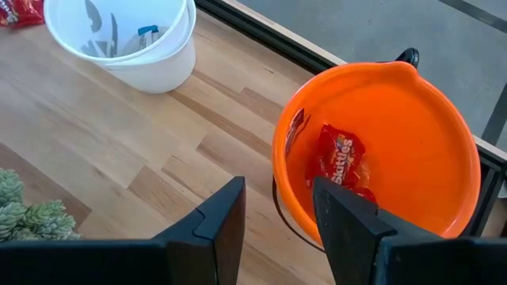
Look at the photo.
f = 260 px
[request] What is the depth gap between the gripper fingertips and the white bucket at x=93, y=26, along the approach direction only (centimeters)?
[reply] approximately 25.6 cm
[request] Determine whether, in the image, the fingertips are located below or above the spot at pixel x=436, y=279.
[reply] above
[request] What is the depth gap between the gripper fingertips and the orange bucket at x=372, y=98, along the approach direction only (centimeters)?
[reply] approximately 15.9 cm
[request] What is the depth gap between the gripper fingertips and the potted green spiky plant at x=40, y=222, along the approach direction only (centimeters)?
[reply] approximately 9.8 cm
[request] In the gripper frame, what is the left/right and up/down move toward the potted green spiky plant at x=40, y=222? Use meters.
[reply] left 0.214 m, down 0.096 m
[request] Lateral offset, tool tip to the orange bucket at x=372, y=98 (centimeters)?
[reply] right 10.2 cm
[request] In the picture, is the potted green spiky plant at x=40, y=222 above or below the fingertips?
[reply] below
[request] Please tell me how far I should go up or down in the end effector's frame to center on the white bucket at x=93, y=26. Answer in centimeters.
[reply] up 8.0 cm
